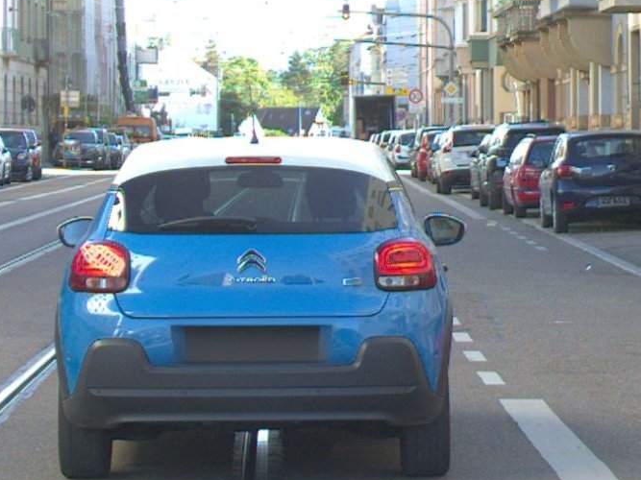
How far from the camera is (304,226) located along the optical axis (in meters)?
13.4

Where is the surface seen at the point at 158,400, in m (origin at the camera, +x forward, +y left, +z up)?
(13.29, 0.65, -0.64)

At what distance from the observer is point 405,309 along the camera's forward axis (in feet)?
43.8

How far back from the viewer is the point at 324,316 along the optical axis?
43.6 feet

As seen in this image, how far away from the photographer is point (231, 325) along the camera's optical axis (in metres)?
13.3

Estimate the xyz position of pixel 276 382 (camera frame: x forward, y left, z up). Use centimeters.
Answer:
(1330, 18, -57)

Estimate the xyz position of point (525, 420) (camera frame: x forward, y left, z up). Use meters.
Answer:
(17.24, -1.07, -0.94)

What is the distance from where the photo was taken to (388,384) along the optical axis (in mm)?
13314

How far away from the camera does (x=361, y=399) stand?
13234mm

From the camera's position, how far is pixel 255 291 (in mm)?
13295

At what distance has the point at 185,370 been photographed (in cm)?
1332

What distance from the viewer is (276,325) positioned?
43.6 feet

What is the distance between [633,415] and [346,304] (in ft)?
15.5
